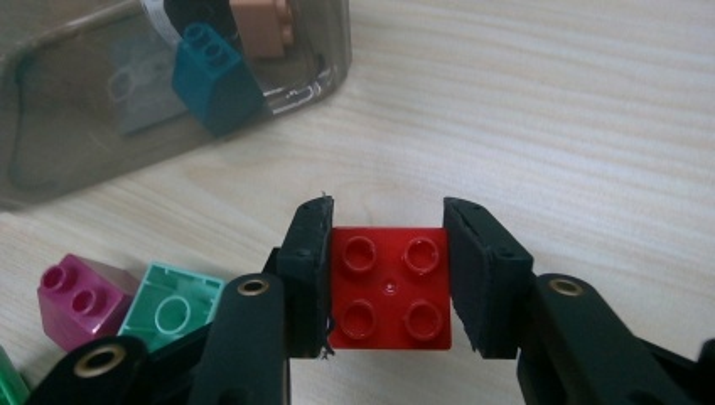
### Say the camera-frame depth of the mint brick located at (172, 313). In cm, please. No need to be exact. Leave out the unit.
13

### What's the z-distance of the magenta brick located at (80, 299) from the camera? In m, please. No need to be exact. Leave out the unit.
0.12

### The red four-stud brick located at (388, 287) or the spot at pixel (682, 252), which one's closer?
red four-stud brick located at (388, 287)

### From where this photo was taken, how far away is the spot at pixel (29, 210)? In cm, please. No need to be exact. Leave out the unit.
18

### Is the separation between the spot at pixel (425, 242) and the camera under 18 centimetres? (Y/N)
Y.

